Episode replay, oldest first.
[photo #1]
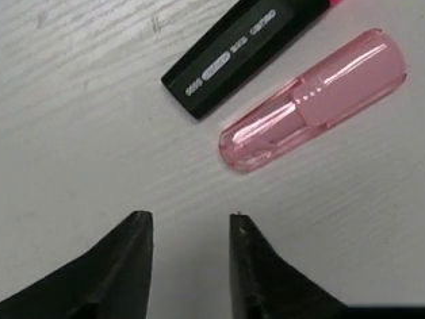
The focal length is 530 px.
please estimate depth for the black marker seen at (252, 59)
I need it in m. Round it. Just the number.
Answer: 0.22
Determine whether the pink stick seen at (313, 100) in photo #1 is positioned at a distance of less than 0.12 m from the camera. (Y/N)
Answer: N
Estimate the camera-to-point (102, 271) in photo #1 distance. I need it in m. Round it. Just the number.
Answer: 0.10
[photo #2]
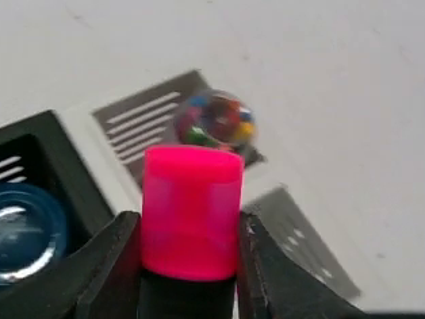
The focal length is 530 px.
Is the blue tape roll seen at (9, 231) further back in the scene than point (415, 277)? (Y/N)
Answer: N
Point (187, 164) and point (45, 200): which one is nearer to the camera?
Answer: point (187, 164)
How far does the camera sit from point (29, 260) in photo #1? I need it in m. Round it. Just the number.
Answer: 0.23
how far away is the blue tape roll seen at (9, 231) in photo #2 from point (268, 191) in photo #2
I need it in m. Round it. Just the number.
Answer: 0.15
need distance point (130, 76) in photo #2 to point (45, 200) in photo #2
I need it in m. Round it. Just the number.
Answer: 0.21
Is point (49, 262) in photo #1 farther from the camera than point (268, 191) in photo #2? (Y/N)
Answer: N
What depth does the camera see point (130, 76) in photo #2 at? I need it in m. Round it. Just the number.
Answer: 0.49
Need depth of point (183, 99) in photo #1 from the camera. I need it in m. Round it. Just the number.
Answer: 0.22
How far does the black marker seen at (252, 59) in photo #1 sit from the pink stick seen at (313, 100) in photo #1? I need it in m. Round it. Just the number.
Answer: 0.03
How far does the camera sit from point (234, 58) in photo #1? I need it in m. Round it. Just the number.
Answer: 0.22
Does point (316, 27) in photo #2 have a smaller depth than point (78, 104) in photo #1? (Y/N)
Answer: N
